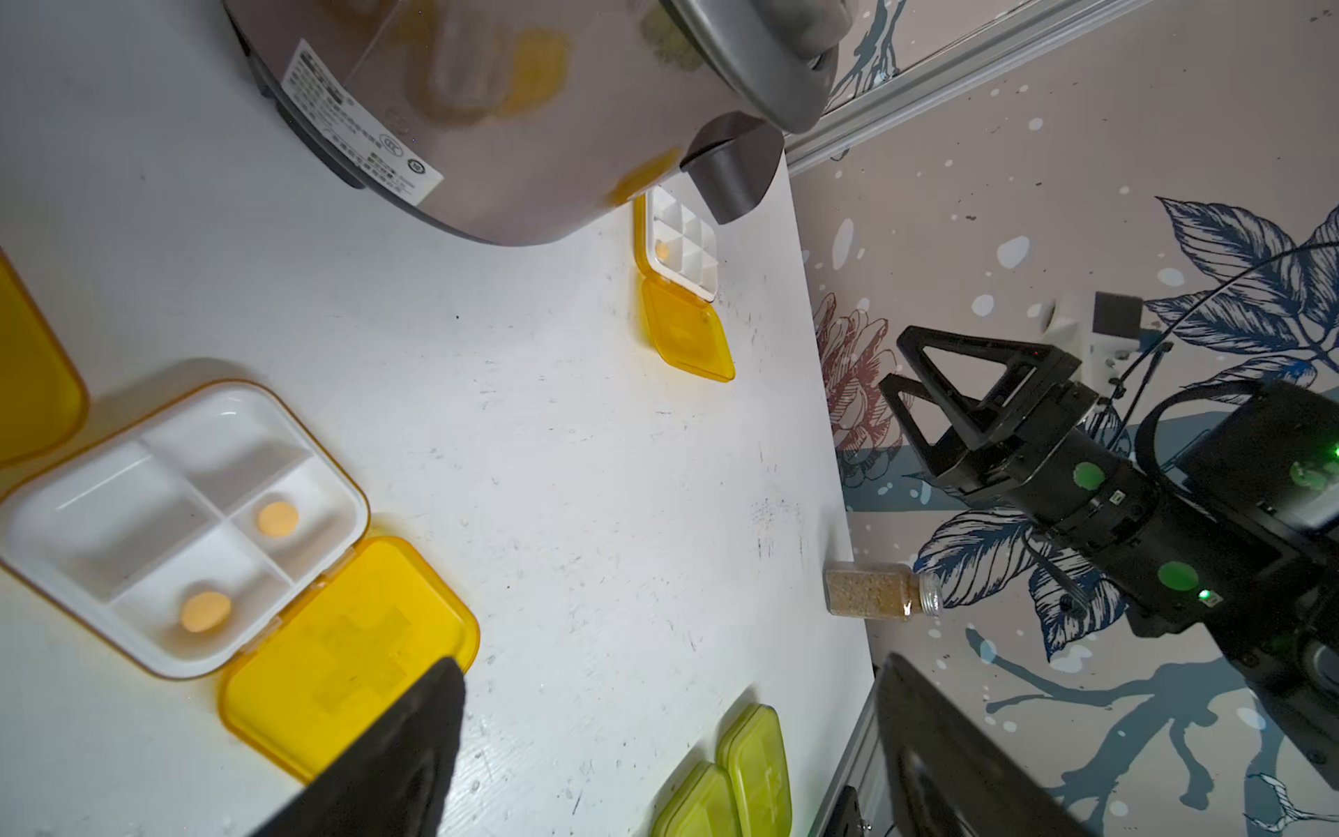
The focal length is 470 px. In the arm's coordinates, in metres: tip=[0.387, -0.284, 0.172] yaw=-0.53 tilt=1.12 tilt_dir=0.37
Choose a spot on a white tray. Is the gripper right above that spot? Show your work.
White tray: at (127, 530)
Where the gripper would land: (359, 626)
Gap right in the image ≈ -0.069 m
Gap up in the image ≈ 0.029 m
Image right, in the arm's axes = (cos(yaw), sin(yaw)) = (cos(-0.53), sin(-0.53)) = (0.863, -0.506)
Image up, in the arm's axes = (-sin(yaw), cos(yaw)) = (0.506, 0.863)
Move = gap right × image right + gap up × image up = -0.069 × (0.863, -0.506) + 0.029 × (0.506, 0.863) = (-0.045, 0.060) m
New position = tip + move = (0.387, -0.284) + (-0.045, 0.060) = (0.342, -0.224) m
Distance to move = √((-0.045)² + 0.060²) = 0.075 m
Lined up (within 0.02 m)? 0.075 ≥ 0.02, so no
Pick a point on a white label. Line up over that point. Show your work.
White label: at (323, 100)
Where the gripper would land: (359, 626)
Gap right in the image ≈ -0.060 m
Gap up in the image ≈ 0.156 m
Image right, in the arm's axes = (cos(yaw), sin(yaw)) = (cos(-0.53), sin(-0.53)) = (0.863, -0.506)
Image up, in the arm's axes = (-sin(yaw), cos(yaw)) = (0.506, 0.863)
Move = gap right × image right + gap up × image up = -0.060 × (0.863, -0.506) + 0.156 × (0.506, 0.863) = (0.027, 0.165) m
New position = tip + move = (0.387, -0.284) + (0.027, 0.165) = (0.414, -0.119) m
Distance to move = √(0.027² + 0.165²) = 0.167 m
Lined up before the move (within 0.02 m)? 0.167 ≥ 0.02, so no
